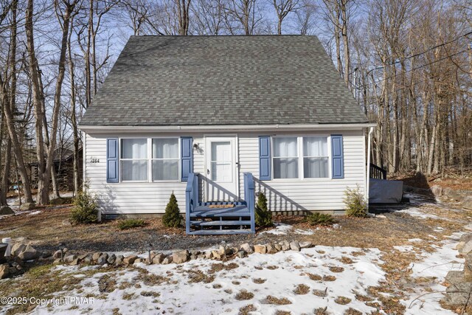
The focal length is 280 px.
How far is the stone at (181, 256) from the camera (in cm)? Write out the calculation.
Opposite edges: (171, 257), (189, 257)
Actual size ≈ 28.3 cm
Size in pixels = 189 − 171 = 18 px
Distance from the camera = focal length × actual size / size in pixels = 280 × 28.3 / 18 = 440.2 cm
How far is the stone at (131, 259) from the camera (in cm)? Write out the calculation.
Opposite edges: (123, 262), (138, 257)
Actual size ≈ 24.2 cm
Size in pixels = √((138 − 123)² + (262 − 257)²) = 16 px
Distance from the camera = focal length × actual size / size in pixels = 280 × 24.2 / 16 = 423.5 cm
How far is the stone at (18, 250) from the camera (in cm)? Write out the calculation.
Opposite edges: (11, 249), (25, 249)
Actual size ≈ 24.5 cm
Size in pixels = 25 − 11 = 14 px
Distance from the camera = focal length × actual size / size in pixels = 280 × 24.5 / 14 = 490.0 cm
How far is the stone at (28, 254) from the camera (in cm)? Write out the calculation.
Opposite edges: (34, 248), (22, 260)
Actual size ≈ 29.2 cm
Size in pixels = √((34 − 22)² + (260 − 248)²) = 17 px
Distance from the camera = focal length × actual size / size in pixels = 280 × 29.2 / 17 = 480.9 cm
